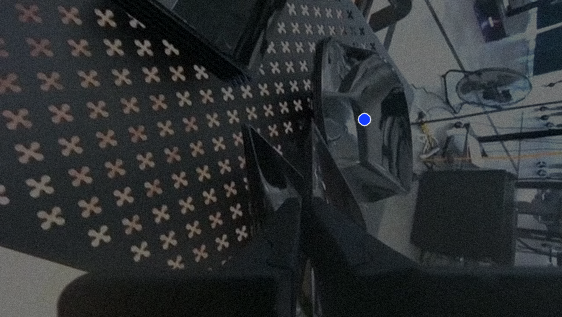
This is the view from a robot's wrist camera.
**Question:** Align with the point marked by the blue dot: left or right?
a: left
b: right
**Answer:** b

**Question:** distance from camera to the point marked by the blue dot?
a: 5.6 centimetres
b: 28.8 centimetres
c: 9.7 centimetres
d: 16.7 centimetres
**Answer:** d

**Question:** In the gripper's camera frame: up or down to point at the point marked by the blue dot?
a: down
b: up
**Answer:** b

